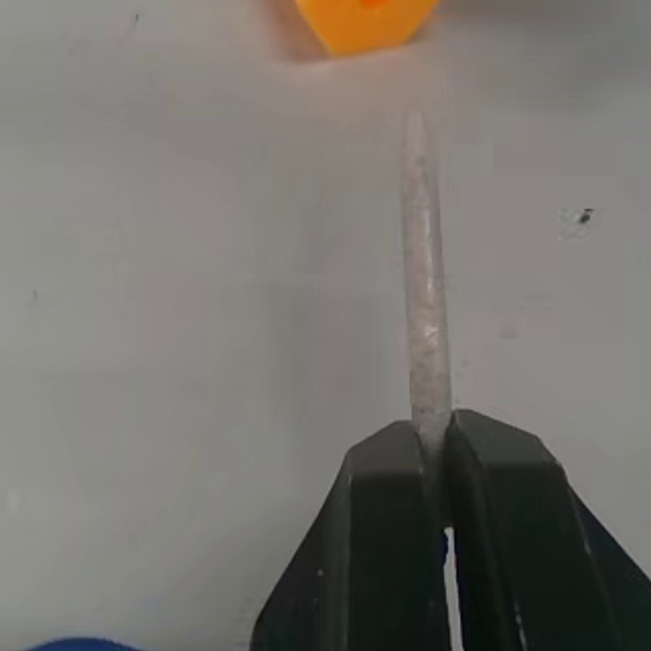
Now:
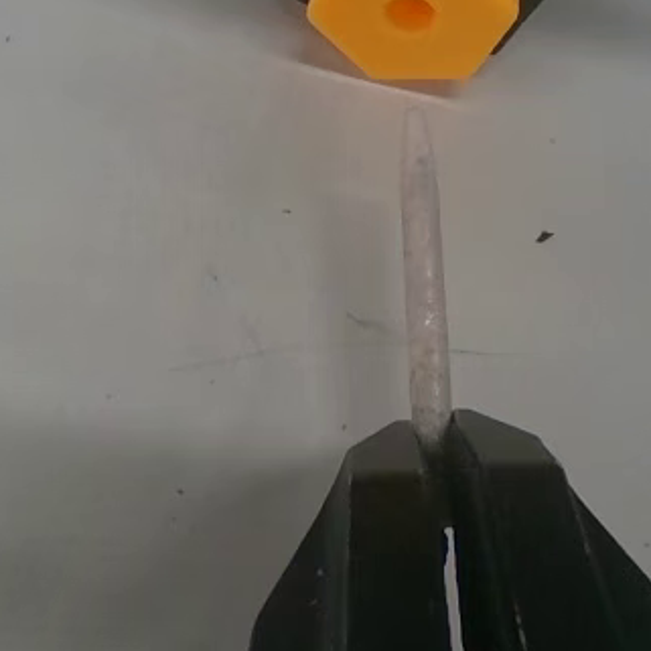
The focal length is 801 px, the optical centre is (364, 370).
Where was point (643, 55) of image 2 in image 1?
out of view
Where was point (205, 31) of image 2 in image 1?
[299, 79]
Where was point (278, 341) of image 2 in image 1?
[372, 302]
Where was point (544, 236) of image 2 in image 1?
[585, 219]
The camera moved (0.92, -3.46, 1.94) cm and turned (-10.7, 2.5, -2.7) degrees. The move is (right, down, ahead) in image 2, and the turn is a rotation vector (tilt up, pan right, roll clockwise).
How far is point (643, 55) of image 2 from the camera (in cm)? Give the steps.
Same point in image 1: out of view, so can't triangulate
Depth ≈ 14.5 cm
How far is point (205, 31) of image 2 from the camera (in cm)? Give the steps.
Same point in image 1: (299, 79)
Lens distortion: small
Without the rotation = (299, 79) rotated by (10.7, -2.5, 2.7) degrees = (275, -111)
Shift in y = -111 − 31 = -142 px
Pixels from centre = -111 − 370 = -481 px
Depth = (focal length × move down − pixels from centre × move ahead) ÷ shift = (801 × (-3.46) − (-481) × 1.94) ÷ (-142) = (-2771.46 − (-933.14)) ÷ (-142) = -1838.32 ÷ (-142) = 12.9 cm
